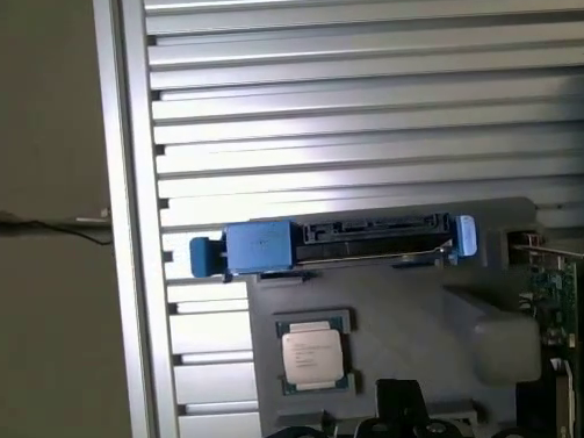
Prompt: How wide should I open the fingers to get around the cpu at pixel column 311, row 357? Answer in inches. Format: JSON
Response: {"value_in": 1.7}

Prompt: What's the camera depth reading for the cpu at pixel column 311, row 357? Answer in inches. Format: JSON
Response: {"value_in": 12.5}

